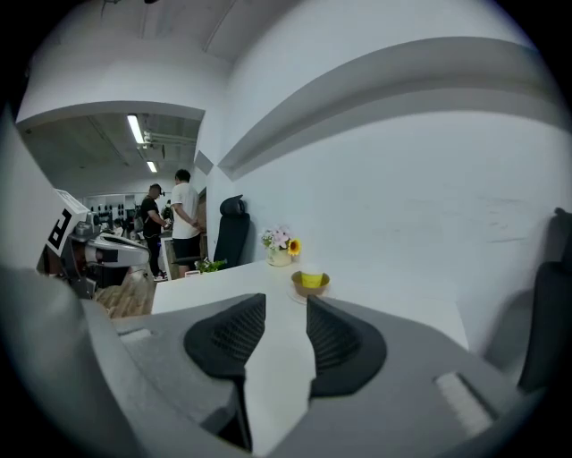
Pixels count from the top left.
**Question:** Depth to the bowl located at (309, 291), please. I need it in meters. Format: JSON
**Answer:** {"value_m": 0.35}

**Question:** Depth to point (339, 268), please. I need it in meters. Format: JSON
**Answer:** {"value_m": 0.50}

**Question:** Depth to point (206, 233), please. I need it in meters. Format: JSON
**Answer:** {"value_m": 1.63}

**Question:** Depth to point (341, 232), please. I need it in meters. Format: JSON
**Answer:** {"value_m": 0.49}

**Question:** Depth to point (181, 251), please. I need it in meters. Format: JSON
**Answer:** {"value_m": 1.33}

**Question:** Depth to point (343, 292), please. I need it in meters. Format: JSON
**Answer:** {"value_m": 0.38}

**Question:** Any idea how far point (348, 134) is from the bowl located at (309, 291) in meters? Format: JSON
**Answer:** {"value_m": 0.56}

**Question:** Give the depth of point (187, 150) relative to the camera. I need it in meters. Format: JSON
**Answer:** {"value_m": 3.15}

